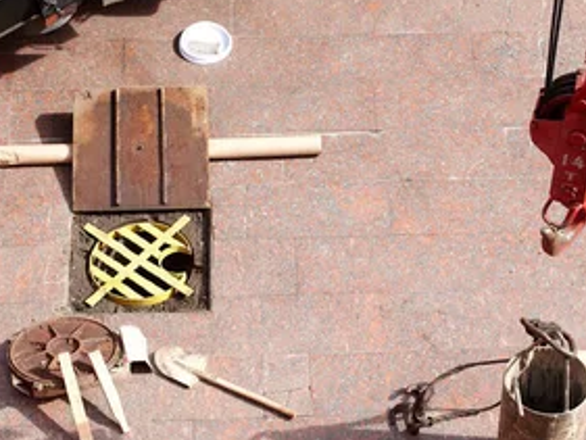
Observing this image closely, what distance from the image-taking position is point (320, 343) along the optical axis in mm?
11230

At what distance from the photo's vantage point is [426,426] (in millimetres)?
10734

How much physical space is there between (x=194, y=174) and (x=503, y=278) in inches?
88.4

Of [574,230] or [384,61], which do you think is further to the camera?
[384,61]

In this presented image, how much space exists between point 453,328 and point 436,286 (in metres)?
0.34

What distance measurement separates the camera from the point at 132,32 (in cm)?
1293

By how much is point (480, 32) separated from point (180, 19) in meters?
2.24

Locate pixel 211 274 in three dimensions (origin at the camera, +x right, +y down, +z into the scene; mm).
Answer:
(-542, 362, 11546)

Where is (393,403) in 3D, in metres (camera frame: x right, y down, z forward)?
(0.63, 1.16, 10.94)

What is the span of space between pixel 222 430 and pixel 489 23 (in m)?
4.00

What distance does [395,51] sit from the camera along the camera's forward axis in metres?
12.8

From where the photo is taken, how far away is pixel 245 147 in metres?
12.1

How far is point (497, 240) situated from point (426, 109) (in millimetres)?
1258

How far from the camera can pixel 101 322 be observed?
37.0 feet

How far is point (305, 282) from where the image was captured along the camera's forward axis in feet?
37.8

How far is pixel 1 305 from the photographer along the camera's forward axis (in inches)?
449

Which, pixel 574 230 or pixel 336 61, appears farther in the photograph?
pixel 336 61

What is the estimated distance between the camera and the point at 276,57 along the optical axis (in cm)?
1279

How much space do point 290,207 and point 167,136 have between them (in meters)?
1.03

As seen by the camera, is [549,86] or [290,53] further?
[290,53]

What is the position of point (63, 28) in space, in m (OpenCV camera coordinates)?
(-1.71, -1.43, 13.00)
